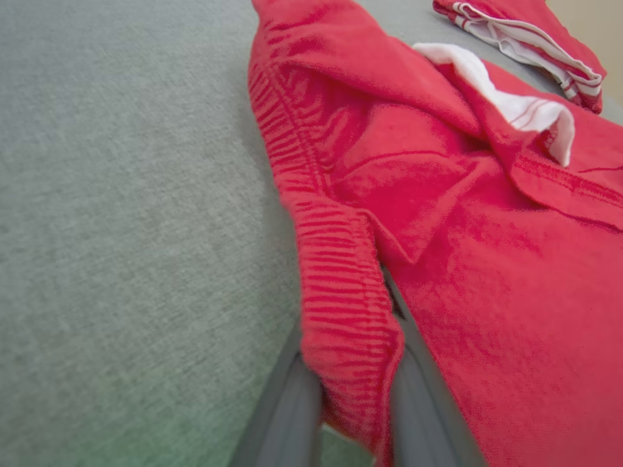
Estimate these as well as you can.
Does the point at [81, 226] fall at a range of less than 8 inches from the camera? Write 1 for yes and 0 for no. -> 1
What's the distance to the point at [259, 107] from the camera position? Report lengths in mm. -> ~131 millimeters
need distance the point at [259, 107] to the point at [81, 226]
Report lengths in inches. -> ~2.9 inches
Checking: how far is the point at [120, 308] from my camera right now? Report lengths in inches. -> ~3.6 inches
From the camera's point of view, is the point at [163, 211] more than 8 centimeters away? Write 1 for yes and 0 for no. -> 1
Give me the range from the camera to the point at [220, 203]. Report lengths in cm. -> ~12.0 centimeters
